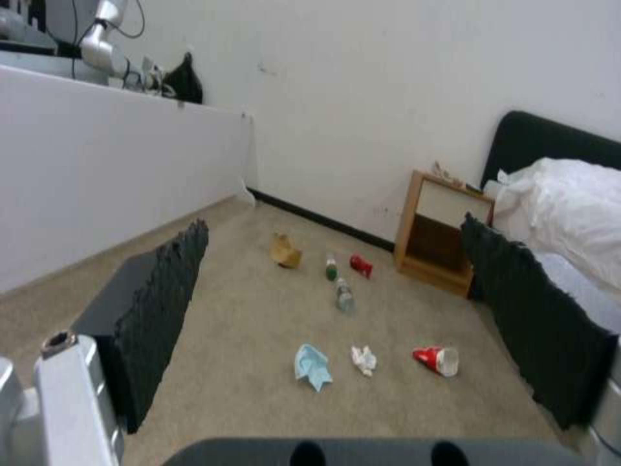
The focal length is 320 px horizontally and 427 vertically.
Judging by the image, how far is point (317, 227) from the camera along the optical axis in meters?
2.046

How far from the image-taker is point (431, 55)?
1.841 metres

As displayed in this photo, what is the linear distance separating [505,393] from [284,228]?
1.200 m

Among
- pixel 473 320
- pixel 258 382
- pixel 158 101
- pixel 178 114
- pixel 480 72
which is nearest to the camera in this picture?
pixel 258 382

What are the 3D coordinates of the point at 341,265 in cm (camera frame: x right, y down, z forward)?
(15.5, 12.3, 160.4)

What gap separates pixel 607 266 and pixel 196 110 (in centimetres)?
154.0

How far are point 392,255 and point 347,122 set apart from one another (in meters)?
0.697

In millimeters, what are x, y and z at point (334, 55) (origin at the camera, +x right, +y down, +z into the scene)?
(148, -823, 1941)

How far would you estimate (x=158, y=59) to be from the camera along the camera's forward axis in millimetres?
2142

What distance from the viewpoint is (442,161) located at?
192.8 cm

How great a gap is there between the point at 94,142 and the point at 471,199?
1661 millimetres

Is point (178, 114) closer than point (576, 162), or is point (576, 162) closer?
point (178, 114)

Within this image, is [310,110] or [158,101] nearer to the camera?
[158,101]

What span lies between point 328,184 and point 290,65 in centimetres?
61.9

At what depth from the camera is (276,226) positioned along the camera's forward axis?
181.6cm

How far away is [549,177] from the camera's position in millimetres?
1455

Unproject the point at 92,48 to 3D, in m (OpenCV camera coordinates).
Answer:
(-0.827, -0.524, 1.183)

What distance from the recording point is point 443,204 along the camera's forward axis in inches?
66.43

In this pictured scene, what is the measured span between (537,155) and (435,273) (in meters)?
0.786

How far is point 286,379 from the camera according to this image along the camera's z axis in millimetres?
825

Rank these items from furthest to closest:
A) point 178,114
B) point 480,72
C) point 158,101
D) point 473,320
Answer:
point 480,72 → point 473,320 → point 178,114 → point 158,101

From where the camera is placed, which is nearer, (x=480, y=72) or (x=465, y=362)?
(x=465, y=362)

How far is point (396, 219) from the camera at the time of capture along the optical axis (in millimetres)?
2026
